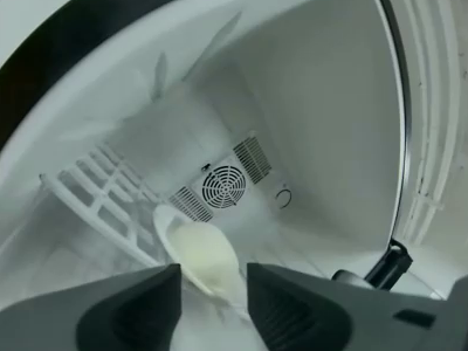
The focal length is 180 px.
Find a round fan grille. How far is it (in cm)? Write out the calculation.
Pixel: (224, 190)
Opposite edges: (201, 186), (246, 186)
Size in the image = 246 − 201 = 45 px
True size ≈ 8.1 cm
Distance = focal length × true size ÷ size in the image = 180 × 8.1 ÷ 45 = 32.4 cm
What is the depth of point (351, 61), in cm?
11.0
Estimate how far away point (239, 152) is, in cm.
29.7
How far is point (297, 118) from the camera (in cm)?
22.7
